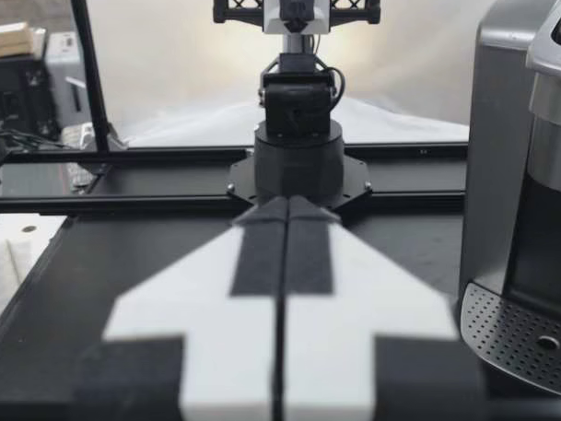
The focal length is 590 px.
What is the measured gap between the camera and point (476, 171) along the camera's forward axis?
0.54m

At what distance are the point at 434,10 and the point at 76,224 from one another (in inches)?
26.53

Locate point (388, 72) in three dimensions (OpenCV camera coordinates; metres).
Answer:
(0.197, -0.253, 1.075)

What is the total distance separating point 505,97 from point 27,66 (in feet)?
8.90

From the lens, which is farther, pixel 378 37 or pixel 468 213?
pixel 378 37

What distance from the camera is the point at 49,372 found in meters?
0.54

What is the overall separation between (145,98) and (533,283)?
72.6 cm

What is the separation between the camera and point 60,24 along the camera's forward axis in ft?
10.43

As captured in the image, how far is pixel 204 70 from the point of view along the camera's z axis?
1.02 meters

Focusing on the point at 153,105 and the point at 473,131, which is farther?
the point at 153,105

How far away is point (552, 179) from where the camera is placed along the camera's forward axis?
16.36 inches

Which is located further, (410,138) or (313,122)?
(410,138)

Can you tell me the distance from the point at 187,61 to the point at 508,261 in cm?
66.5

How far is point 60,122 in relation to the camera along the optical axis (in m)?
2.92

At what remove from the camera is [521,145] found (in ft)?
1.63

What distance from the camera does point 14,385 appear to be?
530mm

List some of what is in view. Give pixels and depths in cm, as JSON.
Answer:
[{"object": "silver coffee machine", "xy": [532, 154], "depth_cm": 42.8}]

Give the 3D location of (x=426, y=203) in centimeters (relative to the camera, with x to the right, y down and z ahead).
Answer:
(19.9, -1.0, 80.4)
